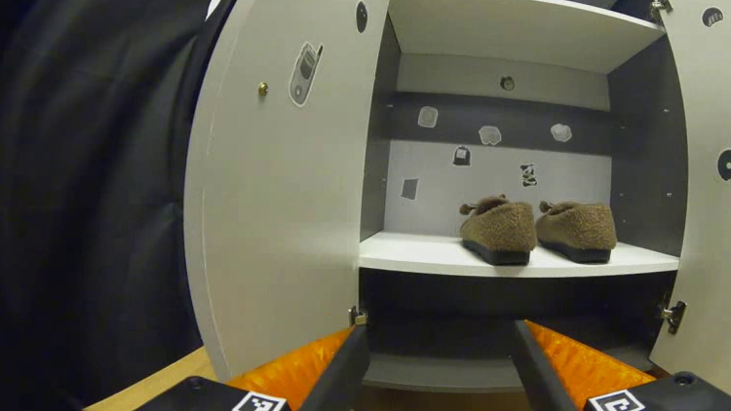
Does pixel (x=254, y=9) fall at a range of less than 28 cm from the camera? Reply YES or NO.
YES
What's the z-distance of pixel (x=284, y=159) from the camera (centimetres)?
approximately 20.5 cm
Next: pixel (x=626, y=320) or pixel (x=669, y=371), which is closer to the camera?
pixel (x=669, y=371)
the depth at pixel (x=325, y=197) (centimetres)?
approximately 28.0 cm
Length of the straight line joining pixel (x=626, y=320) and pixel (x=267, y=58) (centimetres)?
approximately 73.4 cm
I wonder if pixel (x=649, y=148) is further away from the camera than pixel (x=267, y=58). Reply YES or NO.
YES
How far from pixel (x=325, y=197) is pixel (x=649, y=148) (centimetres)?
approximately 57.3 cm
